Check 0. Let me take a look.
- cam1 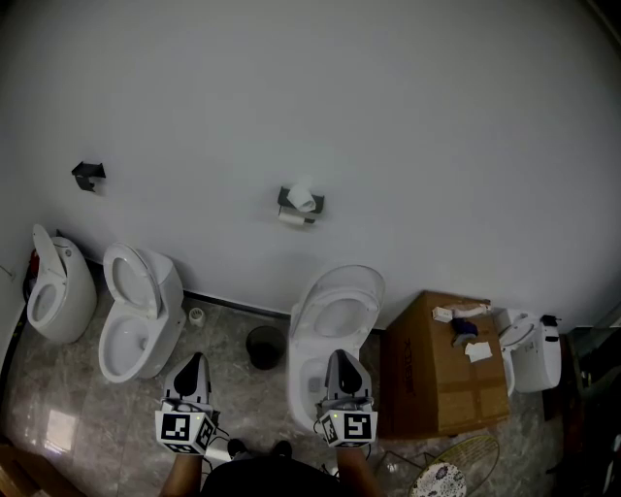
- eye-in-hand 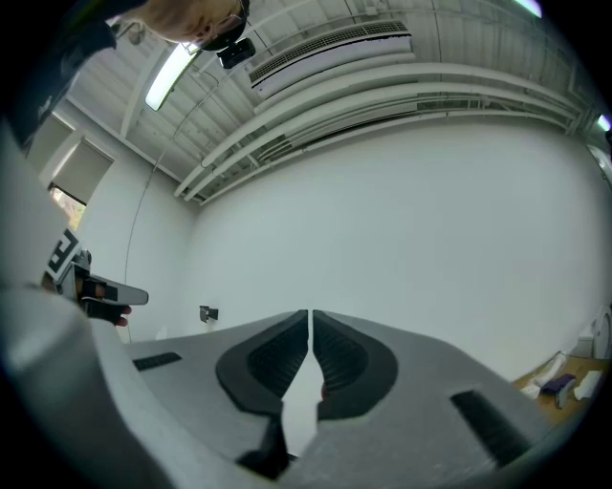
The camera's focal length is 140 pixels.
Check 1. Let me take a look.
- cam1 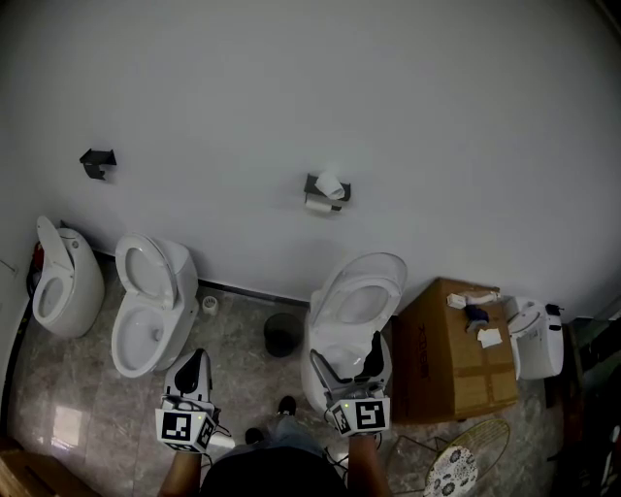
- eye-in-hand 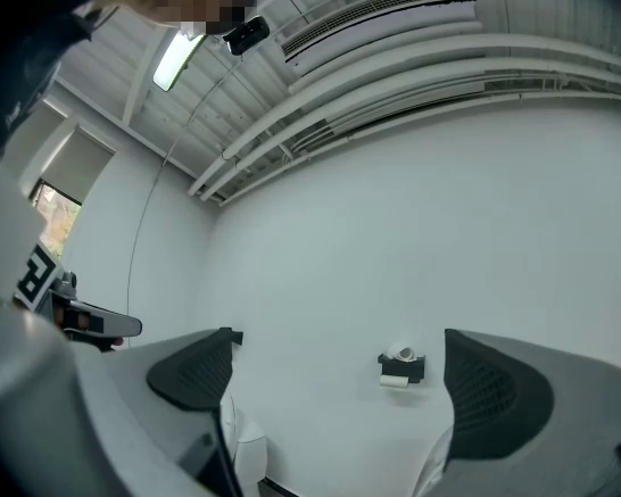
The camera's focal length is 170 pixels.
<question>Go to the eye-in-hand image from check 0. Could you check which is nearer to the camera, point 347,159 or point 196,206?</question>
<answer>point 347,159</answer>
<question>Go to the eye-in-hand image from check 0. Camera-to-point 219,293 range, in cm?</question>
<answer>109.4</answer>
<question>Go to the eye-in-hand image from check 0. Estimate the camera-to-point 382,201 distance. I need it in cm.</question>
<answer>76.5</answer>
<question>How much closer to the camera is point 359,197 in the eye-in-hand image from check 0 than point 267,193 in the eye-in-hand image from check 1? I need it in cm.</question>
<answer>75.8</answer>
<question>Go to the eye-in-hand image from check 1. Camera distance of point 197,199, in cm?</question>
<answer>202.3</answer>
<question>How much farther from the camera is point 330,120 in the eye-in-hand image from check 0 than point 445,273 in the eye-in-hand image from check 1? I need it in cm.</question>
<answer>41.5</answer>
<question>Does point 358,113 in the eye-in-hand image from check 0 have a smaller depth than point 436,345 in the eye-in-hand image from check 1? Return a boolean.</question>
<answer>False</answer>
